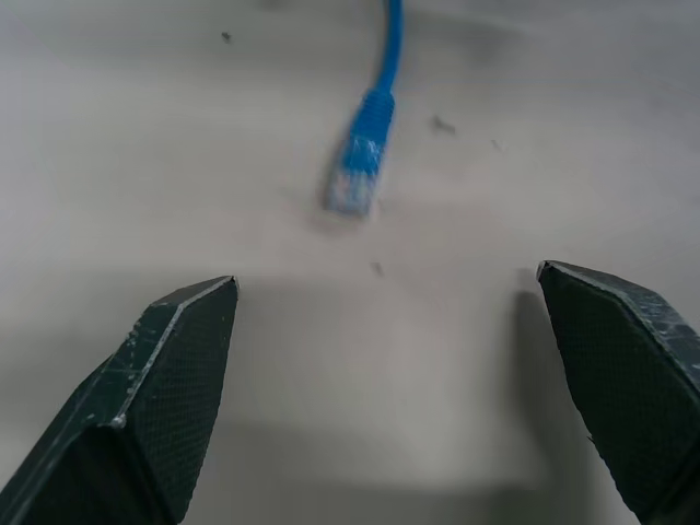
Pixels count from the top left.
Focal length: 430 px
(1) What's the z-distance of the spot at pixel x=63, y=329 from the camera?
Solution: The spot at pixel x=63, y=329 sits about 9.8 cm away.
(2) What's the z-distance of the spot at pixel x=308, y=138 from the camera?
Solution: The spot at pixel x=308, y=138 sits about 11.5 cm away.
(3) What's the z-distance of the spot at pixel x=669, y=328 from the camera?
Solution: The spot at pixel x=669, y=328 sits about 6.5 cm away.
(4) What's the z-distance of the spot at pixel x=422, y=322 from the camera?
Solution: The spot at pixel x=422, y=322 sits about 10.1 cm away.
